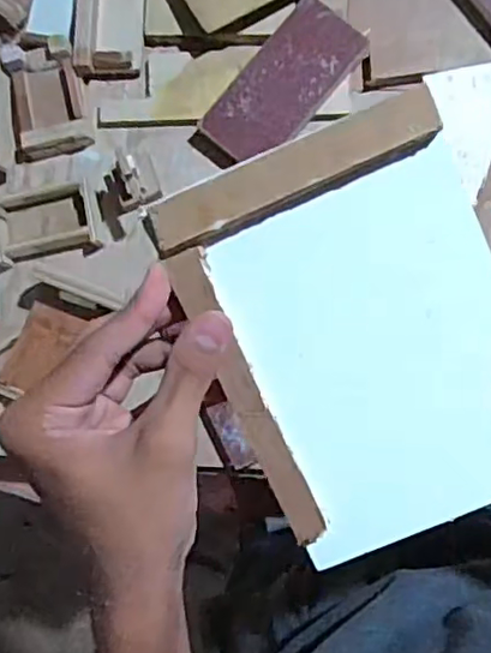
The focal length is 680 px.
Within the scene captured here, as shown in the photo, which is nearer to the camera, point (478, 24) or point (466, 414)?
point (466, 414)

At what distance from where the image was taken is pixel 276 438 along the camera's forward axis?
31.3 cm

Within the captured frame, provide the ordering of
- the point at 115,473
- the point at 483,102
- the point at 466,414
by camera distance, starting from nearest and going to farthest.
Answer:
the point at 115,473, the point at 466,414, the point at 483,102

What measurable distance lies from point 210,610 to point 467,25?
0.69m

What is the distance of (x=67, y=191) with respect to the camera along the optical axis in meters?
0.78

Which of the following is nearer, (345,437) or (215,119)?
(345,437)

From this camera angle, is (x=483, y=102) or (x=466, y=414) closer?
(x=466, y=414)

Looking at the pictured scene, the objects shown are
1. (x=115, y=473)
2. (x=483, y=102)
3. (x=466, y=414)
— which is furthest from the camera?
(x=483, y=102)

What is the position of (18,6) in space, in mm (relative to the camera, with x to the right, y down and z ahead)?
(-267, -376, 815)

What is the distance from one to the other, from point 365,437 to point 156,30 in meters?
0.63

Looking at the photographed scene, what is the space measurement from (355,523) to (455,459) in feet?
0.19

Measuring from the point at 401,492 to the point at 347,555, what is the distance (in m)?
0.04

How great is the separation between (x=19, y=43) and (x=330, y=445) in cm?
68.4

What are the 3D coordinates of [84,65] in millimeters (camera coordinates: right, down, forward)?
(-181, -294, 779)

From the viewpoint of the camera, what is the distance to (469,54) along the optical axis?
78.1cm

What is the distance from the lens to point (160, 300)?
29.9 centimetres

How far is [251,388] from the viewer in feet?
1.01

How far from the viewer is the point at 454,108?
0.74m

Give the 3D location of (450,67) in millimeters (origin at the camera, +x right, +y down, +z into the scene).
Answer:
(229, -289, 758)

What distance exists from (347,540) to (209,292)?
5.33 inches

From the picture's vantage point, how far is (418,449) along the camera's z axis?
325 mm

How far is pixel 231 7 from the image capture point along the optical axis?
75.6 cm

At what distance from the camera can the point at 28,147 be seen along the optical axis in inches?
30.68
